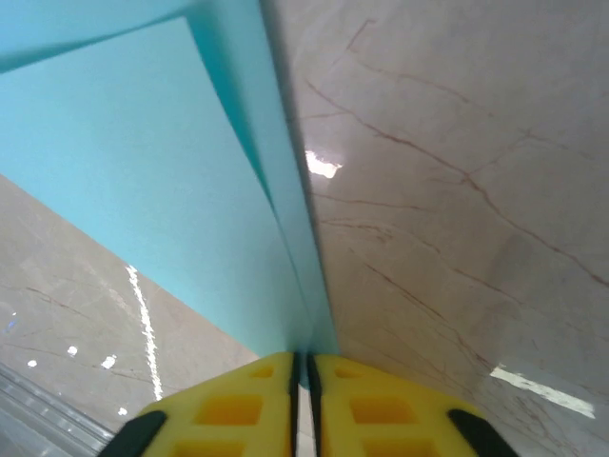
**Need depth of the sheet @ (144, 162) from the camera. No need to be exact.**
Approximately 8 cm.

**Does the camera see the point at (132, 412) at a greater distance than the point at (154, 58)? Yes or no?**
Yes.

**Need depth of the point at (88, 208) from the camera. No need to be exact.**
Approximately 9 cm.

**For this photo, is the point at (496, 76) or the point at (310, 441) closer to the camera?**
The point at (496, 76).

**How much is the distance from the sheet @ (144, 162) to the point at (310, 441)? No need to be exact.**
Approximately 9 cm.

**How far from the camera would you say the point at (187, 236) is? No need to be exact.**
Approximately 8 cm.

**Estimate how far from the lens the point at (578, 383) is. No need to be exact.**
Approximately 6 cm.

